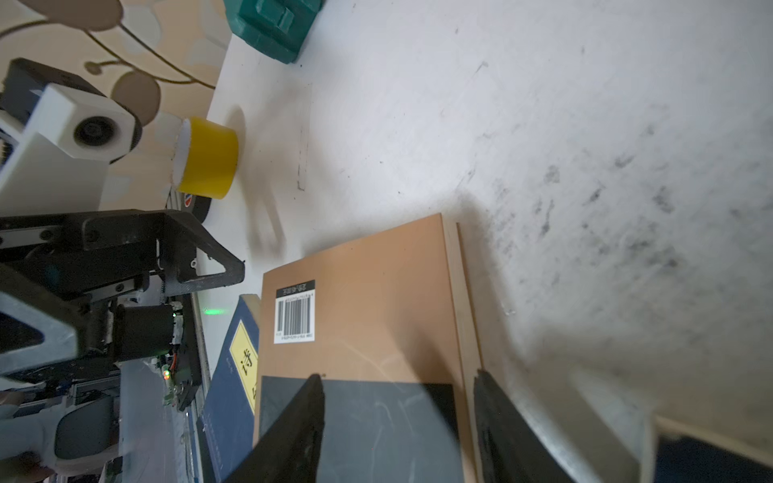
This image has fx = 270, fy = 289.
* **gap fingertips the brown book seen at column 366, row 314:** 1.5 inches
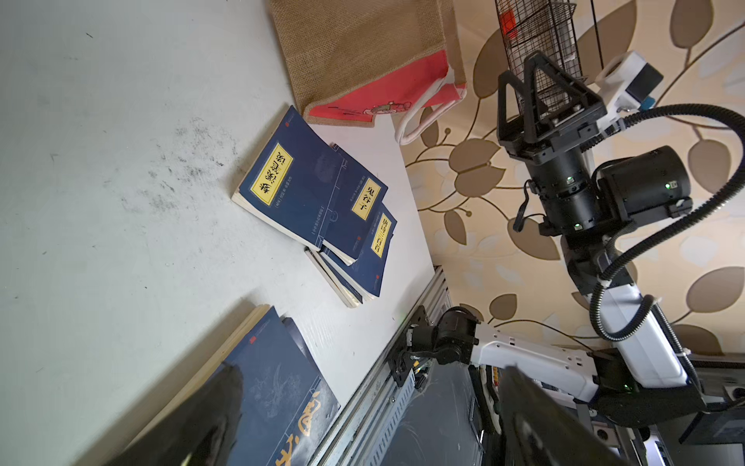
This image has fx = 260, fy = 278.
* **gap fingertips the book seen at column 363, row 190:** 15.6 inches
